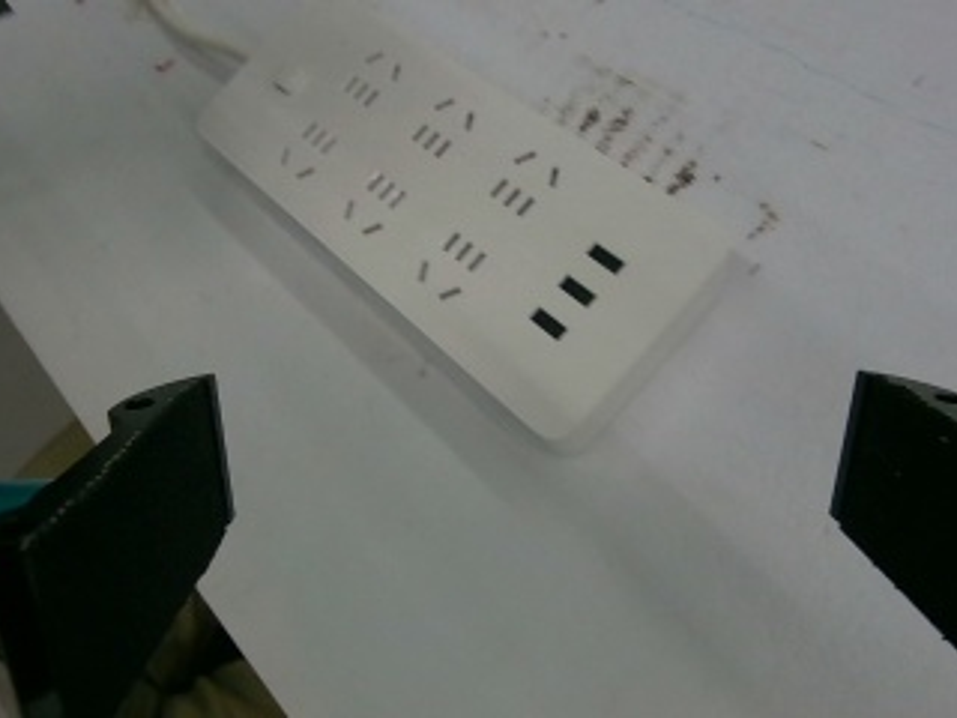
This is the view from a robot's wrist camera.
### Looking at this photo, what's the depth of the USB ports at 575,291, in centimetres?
Approx. 20.9 centimetres.

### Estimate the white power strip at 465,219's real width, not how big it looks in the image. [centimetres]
Approx. 8.4 centimetres.

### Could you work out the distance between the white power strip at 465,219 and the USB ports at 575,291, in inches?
Approx. 1.9 inches.

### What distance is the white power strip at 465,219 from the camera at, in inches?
Approx. 9.0 inches.

